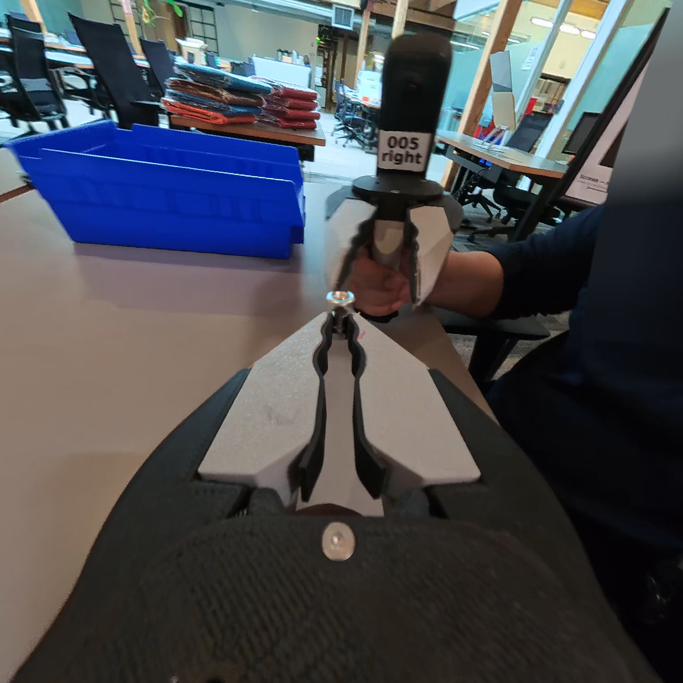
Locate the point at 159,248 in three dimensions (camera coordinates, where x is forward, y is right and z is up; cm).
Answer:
(37.0, -23.5, 12.0)

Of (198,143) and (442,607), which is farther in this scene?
(198,143)

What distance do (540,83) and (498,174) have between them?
150.63 inches

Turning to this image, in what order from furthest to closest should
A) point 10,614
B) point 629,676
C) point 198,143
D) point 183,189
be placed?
point 198,143 → point 183,189 → point 10,614 → point 629,676

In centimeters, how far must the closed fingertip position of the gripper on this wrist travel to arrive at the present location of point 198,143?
48.7

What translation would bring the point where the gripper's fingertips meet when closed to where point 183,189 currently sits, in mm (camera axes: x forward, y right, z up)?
(165, -175, 154)

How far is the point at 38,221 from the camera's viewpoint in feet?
1.25

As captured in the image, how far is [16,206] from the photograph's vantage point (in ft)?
1.32

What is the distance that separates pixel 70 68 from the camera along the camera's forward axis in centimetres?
299.9

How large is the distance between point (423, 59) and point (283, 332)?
22.6cm

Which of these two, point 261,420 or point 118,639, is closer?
point 118,639

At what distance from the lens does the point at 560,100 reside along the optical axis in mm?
3955

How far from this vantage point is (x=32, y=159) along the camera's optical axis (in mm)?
285

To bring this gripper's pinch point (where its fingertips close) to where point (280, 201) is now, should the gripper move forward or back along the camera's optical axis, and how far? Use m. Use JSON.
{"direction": "forward", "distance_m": 0.183}

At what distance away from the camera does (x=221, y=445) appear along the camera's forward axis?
7.0cm

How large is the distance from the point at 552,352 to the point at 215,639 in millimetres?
380

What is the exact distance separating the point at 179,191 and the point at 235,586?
38.0 centimetres

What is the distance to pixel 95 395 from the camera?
0.21 m

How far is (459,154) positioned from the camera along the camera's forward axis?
2436 millimetres

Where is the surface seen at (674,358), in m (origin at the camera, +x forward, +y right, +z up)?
(0.213, 0.247, -0.012)

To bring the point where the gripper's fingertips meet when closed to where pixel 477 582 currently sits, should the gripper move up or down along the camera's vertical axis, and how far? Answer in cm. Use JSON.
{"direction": "down", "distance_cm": 5.2}

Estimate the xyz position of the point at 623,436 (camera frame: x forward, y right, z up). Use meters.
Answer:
(0.231, 0.228, -0.077)

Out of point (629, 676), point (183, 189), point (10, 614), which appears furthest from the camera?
point (183, 189)

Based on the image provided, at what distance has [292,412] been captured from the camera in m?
0.08

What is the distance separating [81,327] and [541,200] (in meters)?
2.43

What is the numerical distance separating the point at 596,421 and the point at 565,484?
6.2cm

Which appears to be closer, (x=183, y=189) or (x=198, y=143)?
(x=183, y=189)
